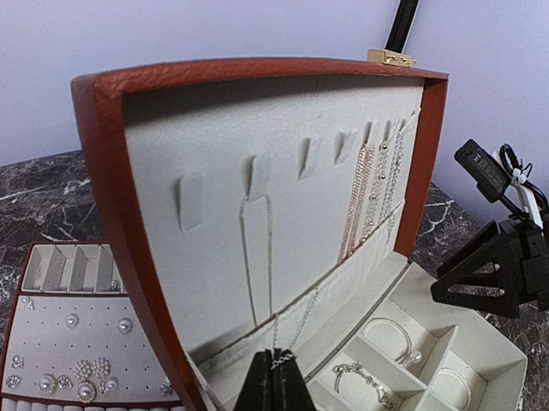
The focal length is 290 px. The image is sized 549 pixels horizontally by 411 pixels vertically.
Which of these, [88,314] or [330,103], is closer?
[330,103]

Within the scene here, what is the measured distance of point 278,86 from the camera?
0.08 meters

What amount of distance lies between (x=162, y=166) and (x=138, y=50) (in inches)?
16.17

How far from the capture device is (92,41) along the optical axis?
32.1 centimetres

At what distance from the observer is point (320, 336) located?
18.0 cm

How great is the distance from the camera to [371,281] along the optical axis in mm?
224

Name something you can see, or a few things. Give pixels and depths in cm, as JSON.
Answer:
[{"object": "open lid", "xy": [111, 214], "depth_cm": 5.3}]

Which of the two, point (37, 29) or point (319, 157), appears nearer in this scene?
point (319, 157)

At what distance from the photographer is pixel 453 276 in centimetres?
20.0

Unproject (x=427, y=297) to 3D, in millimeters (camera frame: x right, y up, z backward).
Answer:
(156, -88, -247)

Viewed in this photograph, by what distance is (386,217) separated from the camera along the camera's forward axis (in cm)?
20.9

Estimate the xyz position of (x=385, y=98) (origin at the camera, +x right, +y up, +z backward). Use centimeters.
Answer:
(6.4, 5.8, -14.3)

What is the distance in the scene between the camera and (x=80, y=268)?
0.23 meters

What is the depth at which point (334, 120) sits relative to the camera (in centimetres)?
11.3

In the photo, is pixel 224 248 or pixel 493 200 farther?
pixel 493 200

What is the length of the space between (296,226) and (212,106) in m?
0.07

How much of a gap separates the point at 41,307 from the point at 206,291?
0.637 feet

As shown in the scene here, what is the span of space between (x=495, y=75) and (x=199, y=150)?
0.63 metres
